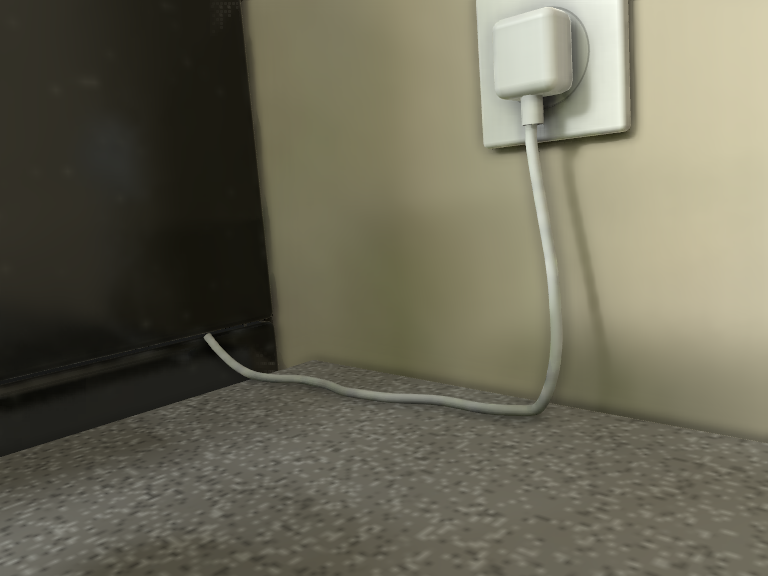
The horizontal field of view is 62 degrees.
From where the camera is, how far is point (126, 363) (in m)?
0.45

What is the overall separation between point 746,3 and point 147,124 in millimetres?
370

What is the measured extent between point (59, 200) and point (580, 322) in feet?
1.09

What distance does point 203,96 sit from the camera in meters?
0.48

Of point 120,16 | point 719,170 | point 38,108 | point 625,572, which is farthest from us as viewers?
point 120,16

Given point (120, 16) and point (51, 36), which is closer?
point (51, 36)

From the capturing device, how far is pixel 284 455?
0.32 meters

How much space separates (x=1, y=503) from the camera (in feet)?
0.95

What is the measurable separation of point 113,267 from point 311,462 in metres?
0.22

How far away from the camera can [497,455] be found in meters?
0.30

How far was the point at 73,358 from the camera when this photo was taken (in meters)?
0.42

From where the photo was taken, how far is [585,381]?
0.35 m

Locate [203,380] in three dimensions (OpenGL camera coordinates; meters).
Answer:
(-0.140, -0.072, -0.493)

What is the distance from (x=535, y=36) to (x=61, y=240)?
0.32 metres

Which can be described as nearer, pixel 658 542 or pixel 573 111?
pixel 658 542

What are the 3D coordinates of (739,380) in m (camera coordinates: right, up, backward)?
(0.168, -0.044, -0.300)

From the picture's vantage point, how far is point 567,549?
0.720 ft

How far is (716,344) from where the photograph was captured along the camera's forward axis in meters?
0.30

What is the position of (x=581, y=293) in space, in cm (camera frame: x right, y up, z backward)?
(10.8, -0.3, -34.8)

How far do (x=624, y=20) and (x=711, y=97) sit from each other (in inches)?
2.18

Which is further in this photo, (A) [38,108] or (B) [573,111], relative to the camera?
(A) [38,108]

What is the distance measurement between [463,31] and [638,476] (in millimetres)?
260

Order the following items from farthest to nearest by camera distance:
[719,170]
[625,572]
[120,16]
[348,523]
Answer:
[120,16], [719,170], [348,523], [625,572]
